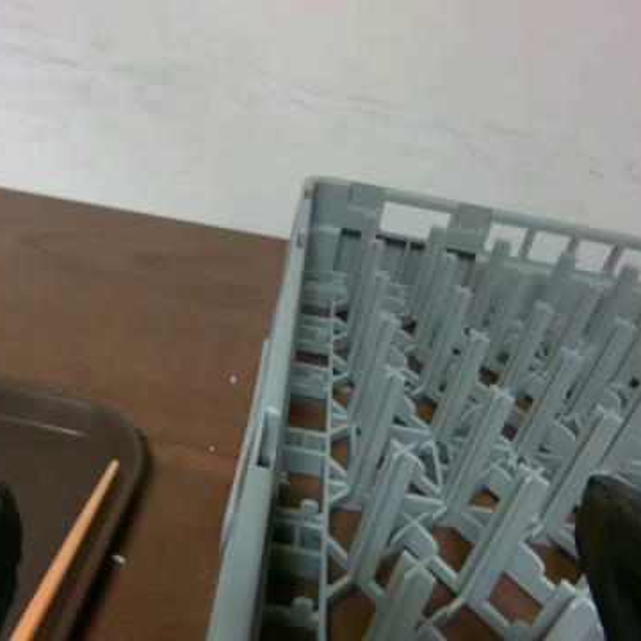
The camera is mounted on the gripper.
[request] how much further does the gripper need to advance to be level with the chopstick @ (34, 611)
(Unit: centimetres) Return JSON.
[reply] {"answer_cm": 9}
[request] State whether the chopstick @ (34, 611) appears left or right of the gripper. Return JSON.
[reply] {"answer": "left"}
